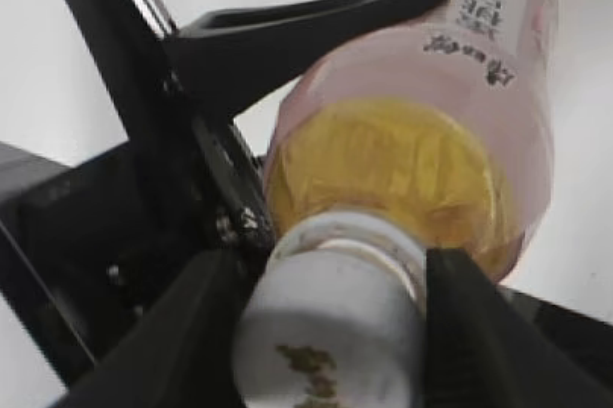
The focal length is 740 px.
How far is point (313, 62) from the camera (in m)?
0.181
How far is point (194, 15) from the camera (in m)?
0.464
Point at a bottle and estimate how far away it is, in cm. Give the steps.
Location: (413, 144)
Opposite edges: (280, 112), (515, 262)
Size in the image = sqrt((515 - 280)^2 + (262 - 112)^2) = 279 px
True size: about 5.5 cm
Depth = focal length * true size / size in the image = 740 * 5.5 / 279 = 14.6 cm
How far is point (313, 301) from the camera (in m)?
0.104
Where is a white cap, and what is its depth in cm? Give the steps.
Location: (328, 349)
Opposite edges: (239, 328), (422, 338)
Size in the image = sqrt((422 - 239)^2 + (338 - 328)^2) = 183 px
True size: about 2.6 cm
Depth = focal length * true size / size in the image = 740 * 2.6 / 183 = 10.5 cm
